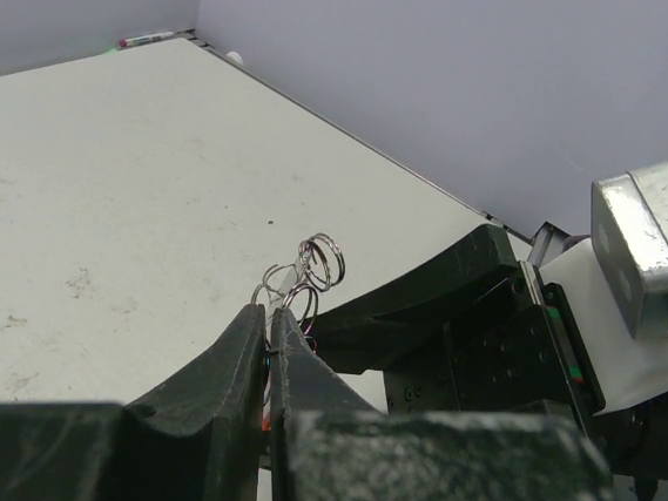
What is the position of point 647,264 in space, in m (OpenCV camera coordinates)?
(0.084, 0.004, 0.145)

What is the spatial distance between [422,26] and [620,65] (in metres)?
0.274

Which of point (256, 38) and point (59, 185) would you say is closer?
point (59, 185)

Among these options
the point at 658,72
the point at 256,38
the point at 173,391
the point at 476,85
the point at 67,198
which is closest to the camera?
the point at 173,391

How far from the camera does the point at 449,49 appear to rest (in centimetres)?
78.4

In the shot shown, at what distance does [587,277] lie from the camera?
7.25 inches

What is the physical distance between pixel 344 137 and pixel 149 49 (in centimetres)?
36.6

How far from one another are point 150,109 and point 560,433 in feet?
2.492

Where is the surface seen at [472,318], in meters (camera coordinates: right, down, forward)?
(0.056, 0.028, 0.211)

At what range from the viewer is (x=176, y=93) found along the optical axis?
0.765 m

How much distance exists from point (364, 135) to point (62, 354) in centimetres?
65.3

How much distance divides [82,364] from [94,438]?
16.59 inches

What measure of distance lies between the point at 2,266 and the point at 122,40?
0.563 metres

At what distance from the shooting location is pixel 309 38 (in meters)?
0.883

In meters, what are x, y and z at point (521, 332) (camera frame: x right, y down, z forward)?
(0.067, 0.030, 0.190)

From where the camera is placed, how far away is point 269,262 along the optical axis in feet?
1.859

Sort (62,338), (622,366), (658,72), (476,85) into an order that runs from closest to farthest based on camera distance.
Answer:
(622,366)
(62,338)
(658,72)
(476,85)

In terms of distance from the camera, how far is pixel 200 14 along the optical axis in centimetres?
97.3

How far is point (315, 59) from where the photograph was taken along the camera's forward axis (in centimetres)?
89.6

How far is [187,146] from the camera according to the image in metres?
0.674

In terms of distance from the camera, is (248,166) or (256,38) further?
(256,38)

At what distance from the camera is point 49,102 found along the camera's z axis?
638 mm
